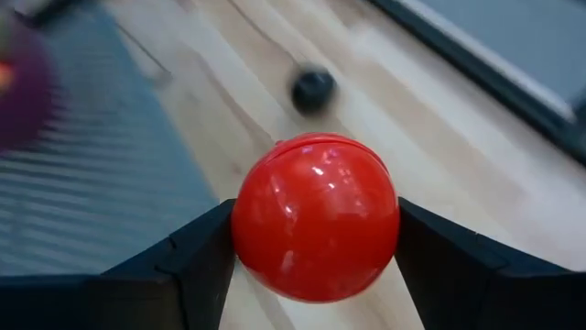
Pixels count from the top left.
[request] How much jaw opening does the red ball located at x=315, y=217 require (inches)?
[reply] Around 2.0 inches across.
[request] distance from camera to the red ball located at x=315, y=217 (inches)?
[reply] Close to 3.2 inches.
